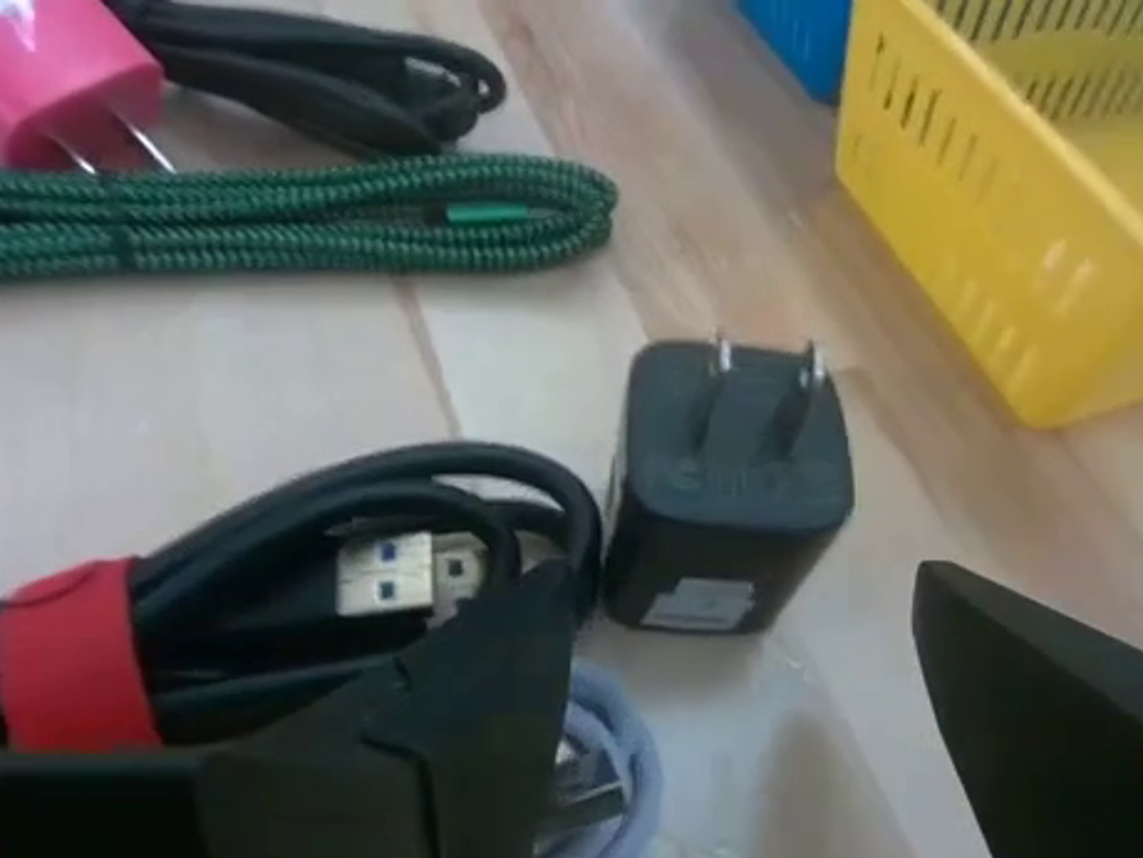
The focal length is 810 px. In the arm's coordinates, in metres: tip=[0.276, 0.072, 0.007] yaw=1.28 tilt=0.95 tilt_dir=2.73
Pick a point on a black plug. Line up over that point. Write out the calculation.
Black plug: at (727, 484)
Going straight down, the gripper lands at: (698, 671)
Gap right in the picture ≈ -0.004 m
Gap up in the picture ≈ 0.013 m
Picture right, in the arm's axes = (cos(yaw), sin(yaw)) = (cos(1.28), sin(1.28)) = (0.287, 0.958)
Picture up, in the arm's axes = (-sin(yaw), cos(yaw)) = (-0.958, 0.287)
Move = gap right × picture right + gap up × picture up = -0.004 × (0.287, 0.958) + 0.013 × (-0.958, 0.287) = (-0.014, 0.000) m
Goal = tip + move = (0.276, 0.072) + (-0.014, 0.000) = (0.262, 0.072) m
Distance to move = √((-0.014)² + 0.000²) = 0.014 m
Lined up before moving (within 0.02 m)? 0.014 < 0.02, so yes
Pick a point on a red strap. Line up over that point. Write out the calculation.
Red strap: at (63, 658)
Going straight down, the gripper lands at: (698, 671)
Gap right in the picture ≈ -0.085 m
Gap up in the picture ≈ -0.012 m
Picture right, in the arm's axes = (cos(yaw), sin(yaw)) = (cos(1.28), sin(1.28)) = (0.287, 0.958)
Picture up, in the arm's axes = (-sin(yaw), cos(yaw)) = (-0.958, 0.287)
Move = gap right × picture right + gap up × picture up = -0.085 × (0.287, 0.958) + (-0.012) × (-0.958, 0.287) = (-0.013, -0.085) m
Goal = tip + move = (0.276, 0.072) + (-0.013, -0.085) = (0.263, -0.013) m
Distance to move = √((-0.013)² + (-0.085)²) = 0.086 m
Lined up before moving (within 0.02 m)? 0.086 ≥ 0.02, so no
